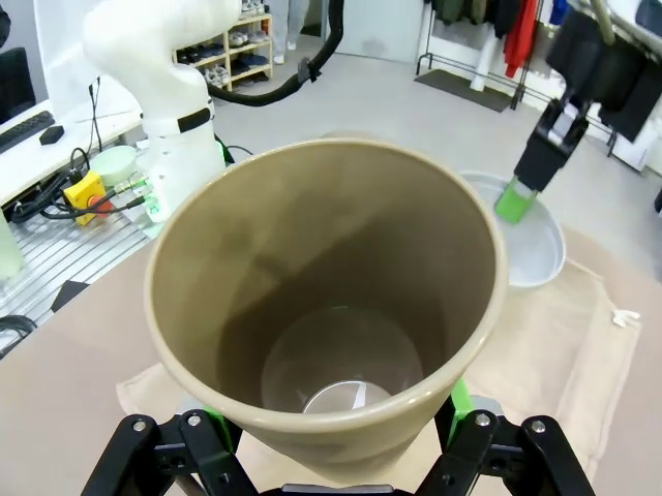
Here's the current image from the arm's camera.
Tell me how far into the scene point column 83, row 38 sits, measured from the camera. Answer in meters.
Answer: Looks like 0.340 m.
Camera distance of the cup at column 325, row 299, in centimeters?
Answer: Close to 15.8 cm.
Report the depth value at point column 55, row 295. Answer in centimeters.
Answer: Somewhere near 49.5 cm.
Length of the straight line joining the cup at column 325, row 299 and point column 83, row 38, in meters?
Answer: approx 0.470 m
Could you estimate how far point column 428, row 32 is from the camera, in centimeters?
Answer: 348.9 cm, roughly.
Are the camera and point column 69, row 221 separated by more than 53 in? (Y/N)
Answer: N.
